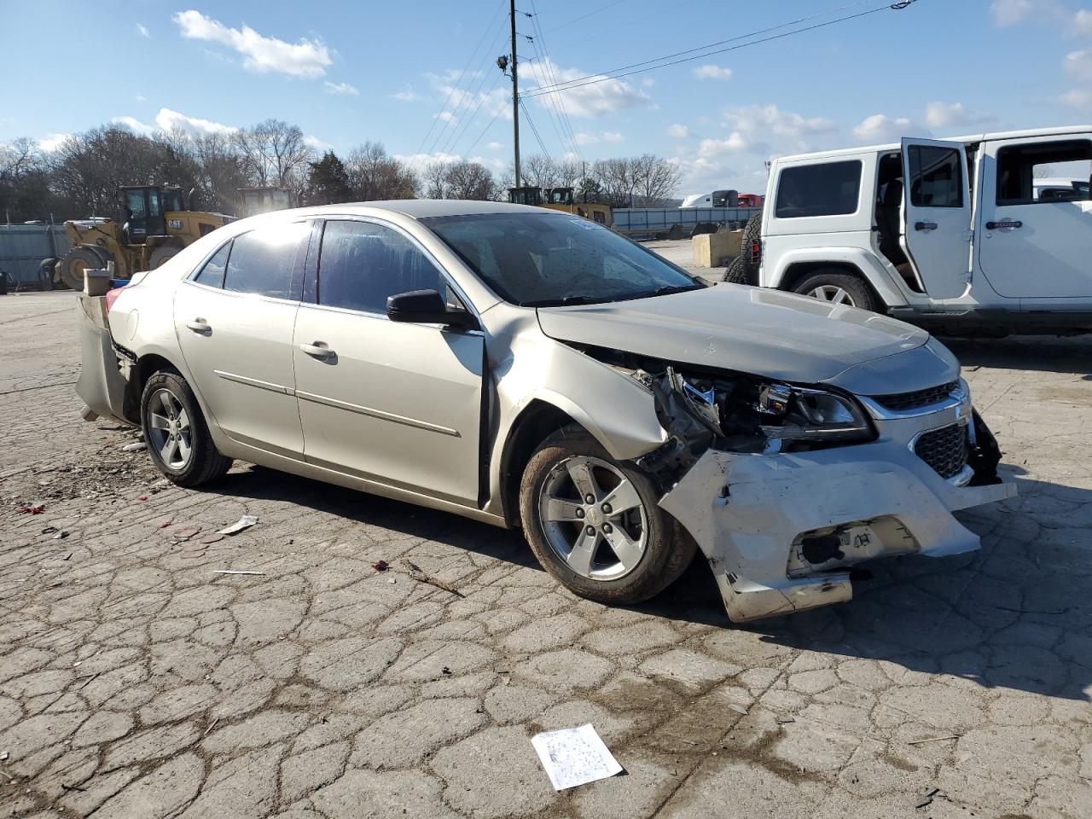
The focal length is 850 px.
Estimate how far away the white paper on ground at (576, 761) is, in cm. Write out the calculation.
Endpoints: (530, 740), (622, 769)
True size ≈ 28.9 cm
Apparent size = sqrt((622 - 530)^2 + (769 - 740)^2) = 96 px
Distance = focal length * true size / apparent size = 850 * 28.9 / 96 = 255.9 cm
